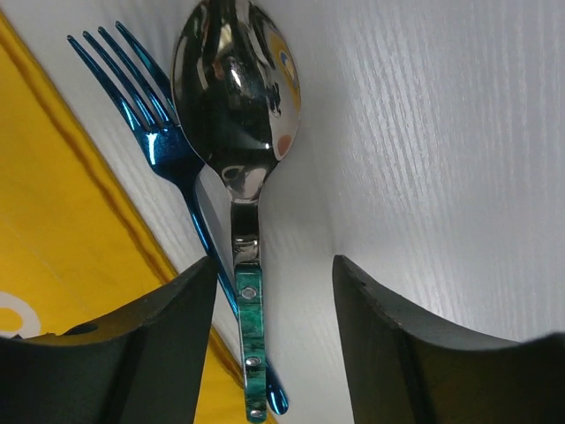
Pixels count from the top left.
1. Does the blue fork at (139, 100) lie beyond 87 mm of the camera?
yes
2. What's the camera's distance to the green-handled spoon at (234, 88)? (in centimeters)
9.9 cm
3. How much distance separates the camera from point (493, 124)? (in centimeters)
12.3 cm
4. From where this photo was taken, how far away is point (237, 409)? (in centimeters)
20.7 cm
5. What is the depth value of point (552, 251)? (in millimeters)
150 mm
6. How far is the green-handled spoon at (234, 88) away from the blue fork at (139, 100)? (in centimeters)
4.3 cm
